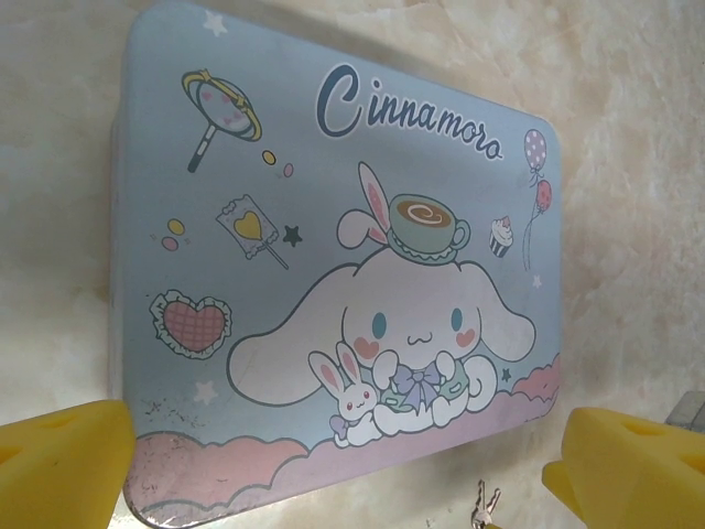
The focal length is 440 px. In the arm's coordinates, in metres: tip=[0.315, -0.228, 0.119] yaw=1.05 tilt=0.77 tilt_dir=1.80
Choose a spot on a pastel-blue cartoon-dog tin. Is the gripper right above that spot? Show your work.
Pastel-blue cartoon-dog tin: at (332, 220)
Where the gripper would land: (283, 396)
Offset right in the picture ≈ 0.014 m
Offset up in the picture ≈ 0.050 m
Picture right, in the arm's axes = (cos(yaw), sin(yaw)) = (cos(1.05), sin(1.05)) = (0.498, 0.867)
Picture up, in the arm's axes = (-sin(yaw), cos(yaw)) = (-0.867, 0.498)
Move = offset right × picture right + offset up × picture up = 0.014 × (0.498, 0.867) + 0.050 × (-0.867, 0.498) = (-0.036, 0.037) m
Goal = tip + move = (0.315, -0.228) + (-0.036, 0.037) = (0.279, -0.191) m
Length of the move = √((-0.036)² + 0.037²) = 0.052 m
Lined up (within 0.02 m)? 0.052 ≥ 0.02, so no
